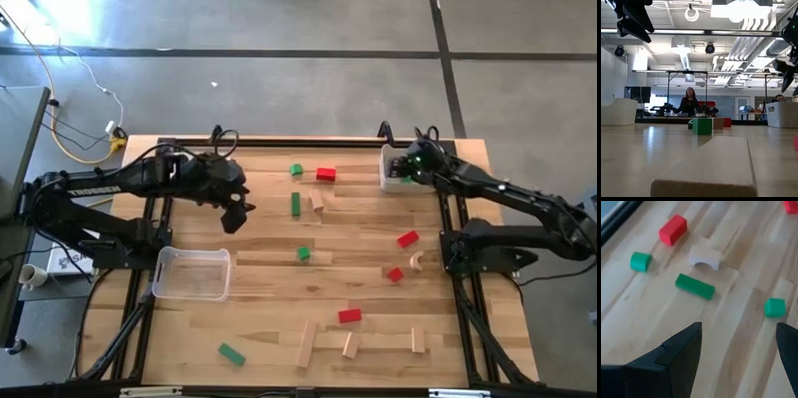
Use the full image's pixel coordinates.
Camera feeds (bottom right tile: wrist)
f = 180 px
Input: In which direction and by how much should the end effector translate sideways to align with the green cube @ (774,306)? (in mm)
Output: Measured left/right from the fingertips, the green cube @ (774,306) sits 81mm to the right.
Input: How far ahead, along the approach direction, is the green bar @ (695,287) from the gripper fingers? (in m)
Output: Looking down the gripper's axis, the fingertips are behind the green bar @ (695,287) by 0.240m.
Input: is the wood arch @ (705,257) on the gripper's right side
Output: Nope.
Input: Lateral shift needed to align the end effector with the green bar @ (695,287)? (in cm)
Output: The side offset from the fingertips to the green bar @ (695,287) works out to 7.1cm to the left.
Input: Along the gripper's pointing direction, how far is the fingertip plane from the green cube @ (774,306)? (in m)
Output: Along where the gripper points, the separation between its tips and the green cube @ (774,306) is 0.217m.
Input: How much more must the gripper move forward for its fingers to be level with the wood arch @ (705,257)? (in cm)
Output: Moving straight along its axis, the tool tip reaches the level of the wood arch @ (705,257) after 26.6cm.
